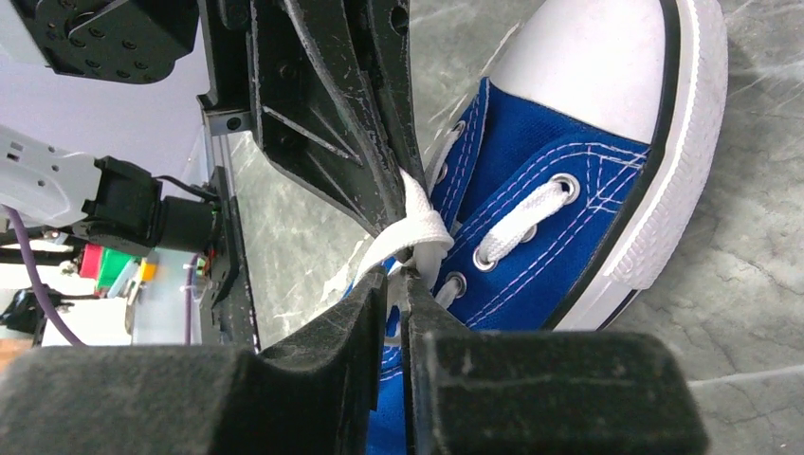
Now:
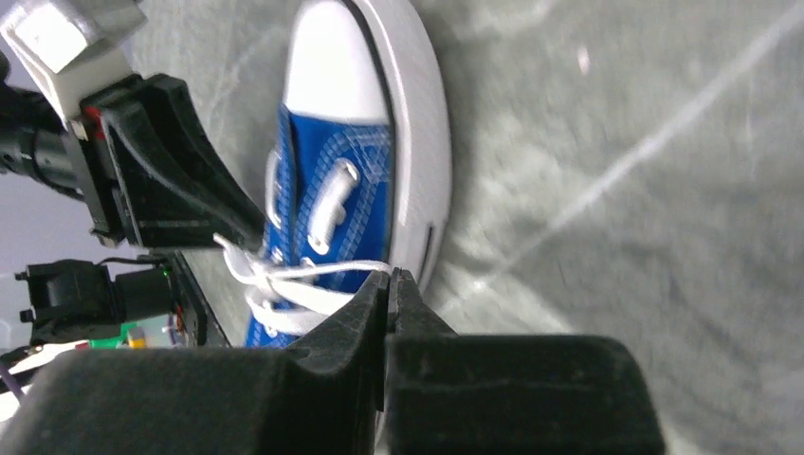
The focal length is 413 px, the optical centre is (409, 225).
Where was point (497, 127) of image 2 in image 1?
[785, 200]
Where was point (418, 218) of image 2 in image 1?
[629, 273]
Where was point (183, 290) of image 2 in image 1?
[224, 236]
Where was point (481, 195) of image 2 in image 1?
[717, 277]
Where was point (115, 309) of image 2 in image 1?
[152, 231]
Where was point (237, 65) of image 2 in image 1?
hidden
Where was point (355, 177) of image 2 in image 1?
[571, 194]
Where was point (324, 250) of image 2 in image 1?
[489, 269]
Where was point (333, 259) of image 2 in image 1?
[492, 282]
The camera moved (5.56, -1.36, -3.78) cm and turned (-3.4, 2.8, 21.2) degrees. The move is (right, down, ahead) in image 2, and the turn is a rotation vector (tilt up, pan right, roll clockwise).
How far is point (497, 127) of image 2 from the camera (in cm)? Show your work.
In image 1: (785, 200)
Lens distortion: small
Corrected for the turn = (785, 200) rotated by (3.4, -2.8, -21.2) degrees = (718, 50)
Disparity in x = 718 - 497 = 221 px
Pixels from centre = 718 - 409 = 309 px
Depth = (focal length * move right - pixels from centre * move ahead) / disparity = (413 * 5.56 - 309 * (-3.78)) / 221 = (2296.28 - (-1168.02)) / 221 = 3464.3 / 221 = 15.7 cm
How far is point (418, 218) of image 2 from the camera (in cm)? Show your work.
In image 1: (629, 273)
Lens distortion: small
Corrected for the turn = (629, 273) rotated by (3.4, -2.8, -21.2) degrees = (602, 171)
Disparity in x = 602 - 418 = 184 px
Pixels from centre = 602 - 409 = 193 px
Depth = (focal length * move right - pixels from centre * move ahead) / disparity = (413 * 5.56 - 193 * (-3.78)) / 184 = (2296.28 - (-729.54)) / 184 = 3025.82 / 184 = 16.4 cm
